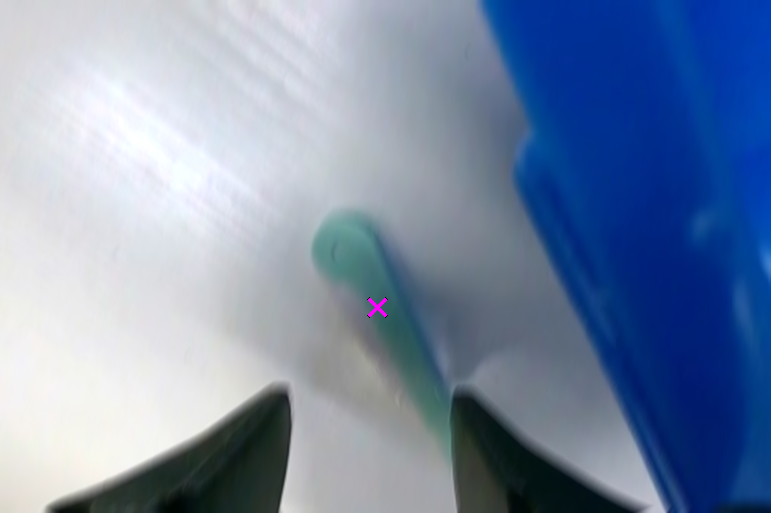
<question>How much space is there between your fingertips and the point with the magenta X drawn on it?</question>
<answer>Measured at the fingertips, my distance to the point with the magenta X drawn on it is 0.024 m.</answer>
